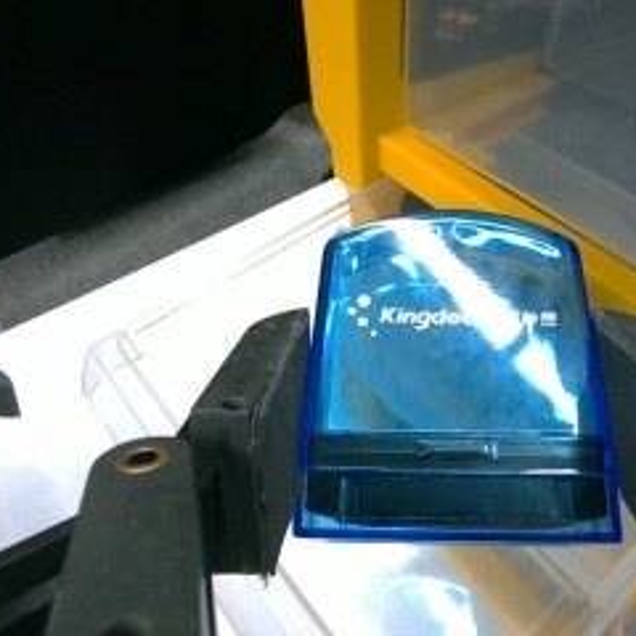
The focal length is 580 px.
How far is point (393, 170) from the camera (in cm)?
16.9
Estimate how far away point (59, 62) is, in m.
1.159
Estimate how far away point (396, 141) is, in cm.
16.4
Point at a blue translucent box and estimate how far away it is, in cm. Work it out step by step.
Position in the image: (459, 446)
Opposite edges: (311, 373), (603, 380)
Size in pixels = √((603 - 311)² + (380 - 373)²) = 292 px
Real size ≈ 4.8 cm
Depth = focal length · real size / size in pixels = 580 · 4.8 / 292 = 9.5 cm
